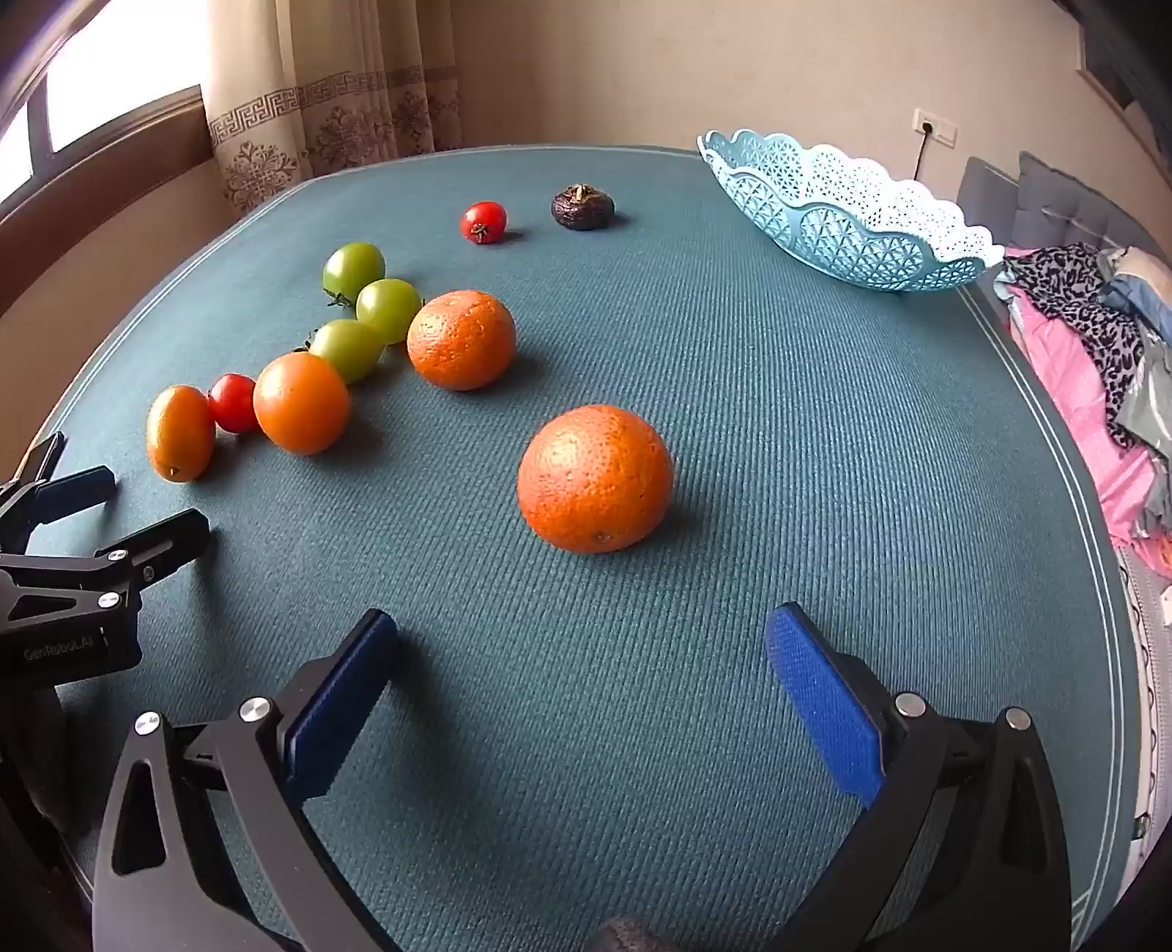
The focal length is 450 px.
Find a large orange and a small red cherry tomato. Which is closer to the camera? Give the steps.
Large orange: at (595, 471), depth ≈ 9.9 cm
Small red cherry tomato: at (482, 222), depth ≈ 23.2 cm
Comparison: 9.9 < 23.2
Closer: large orange
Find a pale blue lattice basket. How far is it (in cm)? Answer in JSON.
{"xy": [869, 229], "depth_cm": 15.1}
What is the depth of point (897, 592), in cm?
11.1
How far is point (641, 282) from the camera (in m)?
0.21
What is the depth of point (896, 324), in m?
0.19
